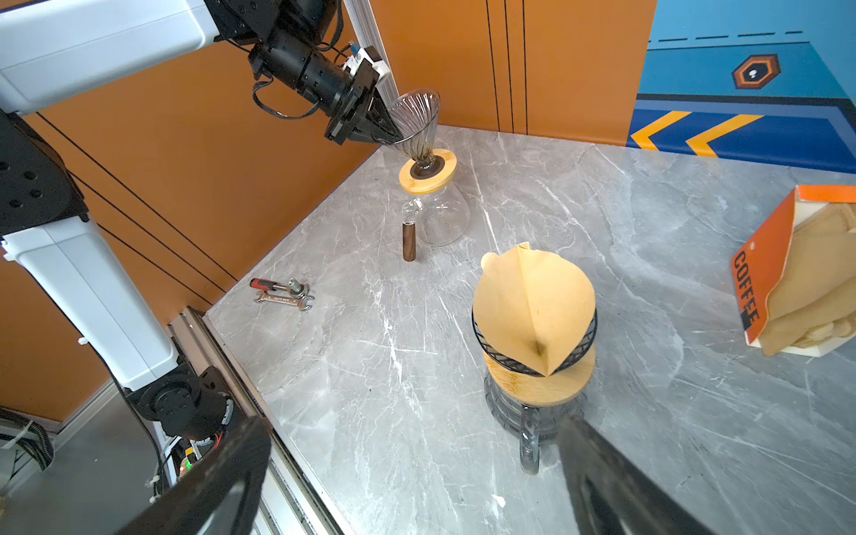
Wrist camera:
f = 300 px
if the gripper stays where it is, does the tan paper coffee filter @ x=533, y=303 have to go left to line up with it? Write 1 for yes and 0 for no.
1
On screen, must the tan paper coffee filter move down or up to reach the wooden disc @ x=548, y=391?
down
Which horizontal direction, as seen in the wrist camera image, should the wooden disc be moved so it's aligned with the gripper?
left
